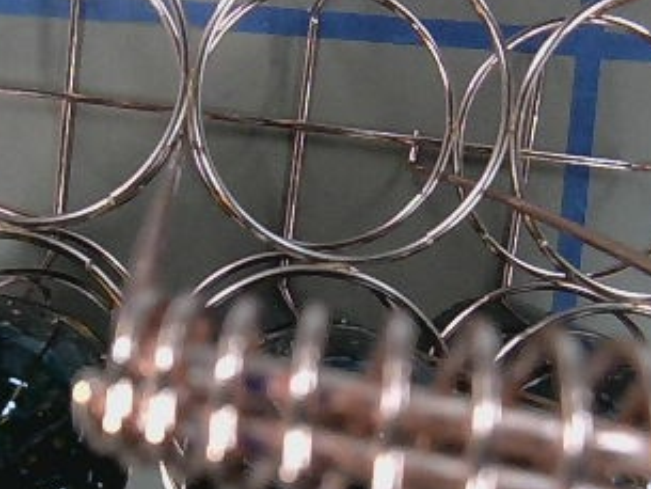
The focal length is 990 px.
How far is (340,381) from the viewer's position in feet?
0.45

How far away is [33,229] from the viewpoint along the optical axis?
28.7 centimetres

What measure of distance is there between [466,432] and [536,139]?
273 mm

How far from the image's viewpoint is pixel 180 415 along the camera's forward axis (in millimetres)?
138

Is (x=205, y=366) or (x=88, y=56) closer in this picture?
(x=205, y=366)

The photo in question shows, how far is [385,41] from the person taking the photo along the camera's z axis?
0.38 metres

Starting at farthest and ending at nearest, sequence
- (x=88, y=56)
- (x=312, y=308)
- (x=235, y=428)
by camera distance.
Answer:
1. (x=88, y=56)
2. (x=312, y=308)
3. (x=235, y=428)

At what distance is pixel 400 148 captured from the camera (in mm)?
385

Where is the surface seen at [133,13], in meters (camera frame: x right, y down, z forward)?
(-0.071, -0.085, 0.369)

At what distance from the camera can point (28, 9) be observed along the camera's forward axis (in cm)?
36.4

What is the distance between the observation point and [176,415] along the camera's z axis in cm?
13.8

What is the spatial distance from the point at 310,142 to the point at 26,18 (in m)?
0.11

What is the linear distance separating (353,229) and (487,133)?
63 millimetres

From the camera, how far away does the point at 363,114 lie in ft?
1.26

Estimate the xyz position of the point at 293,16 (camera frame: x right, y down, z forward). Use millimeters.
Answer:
(-12, -85, 377)

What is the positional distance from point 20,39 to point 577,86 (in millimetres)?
211

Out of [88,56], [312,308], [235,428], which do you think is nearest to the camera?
[235,428]

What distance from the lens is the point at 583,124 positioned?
0.40m

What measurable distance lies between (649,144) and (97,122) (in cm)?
21.3

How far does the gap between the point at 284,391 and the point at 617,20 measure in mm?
270

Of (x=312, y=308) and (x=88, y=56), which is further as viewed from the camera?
(x=88, y=56)

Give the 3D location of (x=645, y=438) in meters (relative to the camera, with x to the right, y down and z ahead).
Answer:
(0.045, 0.027, 0.140)

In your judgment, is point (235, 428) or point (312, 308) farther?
point (312, 308)
